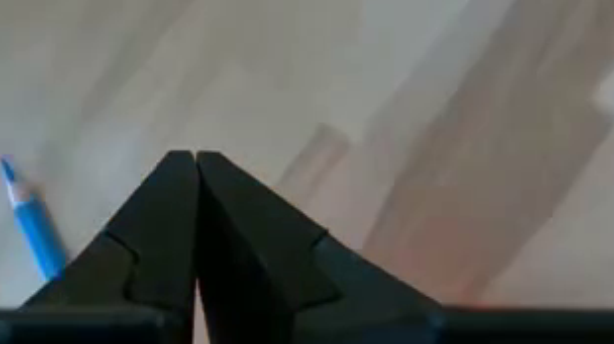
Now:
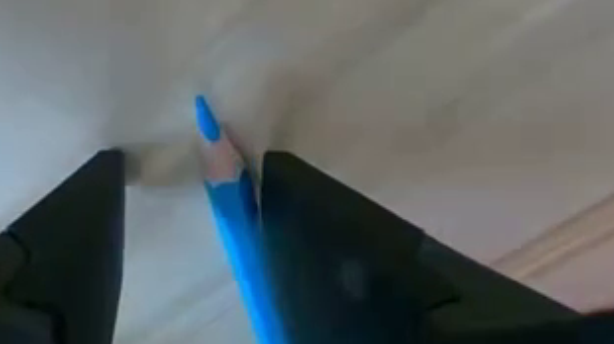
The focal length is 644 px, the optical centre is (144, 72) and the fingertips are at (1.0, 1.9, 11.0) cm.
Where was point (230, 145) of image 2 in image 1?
[23, 182]
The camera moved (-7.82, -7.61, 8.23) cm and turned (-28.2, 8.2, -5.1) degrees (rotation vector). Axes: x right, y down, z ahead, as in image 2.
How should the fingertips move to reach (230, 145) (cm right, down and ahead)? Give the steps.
Match in image 1: (23, 182)
Lens distortion: small
Corrected for the turn = (23, 182) rotated by (28.2, -8.2, 5.1) degrees = (-80, -163)
Disparity in x = -80 - 230 = -310 px
Pixels from centre = -80 - 144 = -224 px
Depth = (focal length · move right - pixels from centre · move ahead) / disparity = (644 · (-7.82) - (-224) · 8.23) / (-310) = (-5036.08 - (-1843.52)) / (-310) = -3192.56 / (-310) = 10.3 cm
Right of the camera = (x - centre x) · depth / focal length = (230 - 144) · 10.3 / 644 = 1.4 cm
Down from the camera = (y - centre y) · depth / focal length = (145 - 72) · 10.3 / 644 = 1.2 cm
From the fingertips = (right, down, depth) - fingertips = (1.4, 1.2, 10.3) - (1.0, 1.9, 11.0) = (0.4, -0.7, -0.7) cm
If I closed now, would that point be between the fingertips? yes
